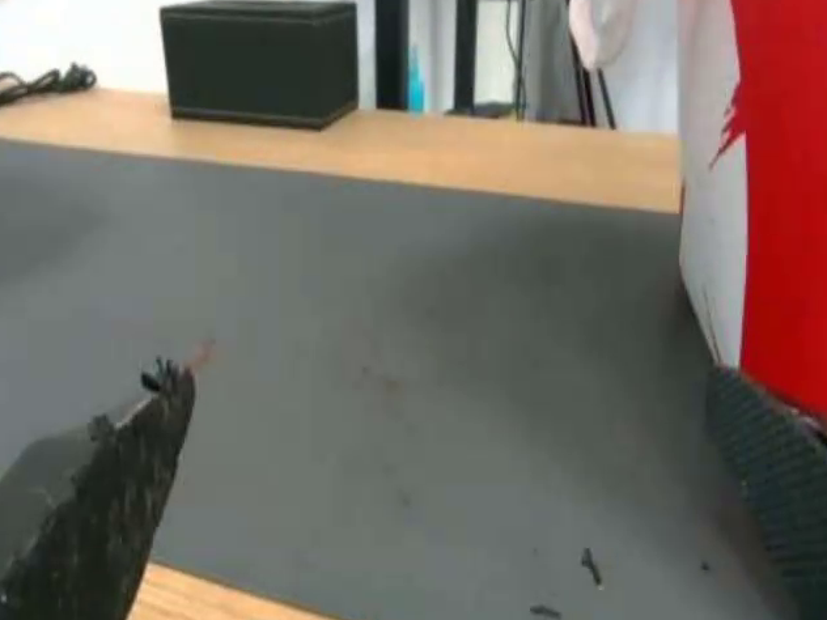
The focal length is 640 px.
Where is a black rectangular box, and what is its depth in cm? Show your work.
Position in the image: (245, 59)
Edges: (166, 64), (356, 64)
Size in the image = 356 − 166 = 190 px
True size ≈ 22.4 cm
Distance from the camera = focal length × true size ÷ size in the image = 640 × 22.4 ÷ 190 = 75.5 cm
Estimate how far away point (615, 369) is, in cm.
34.0
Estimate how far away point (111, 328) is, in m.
0.378
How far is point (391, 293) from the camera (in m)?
0.407
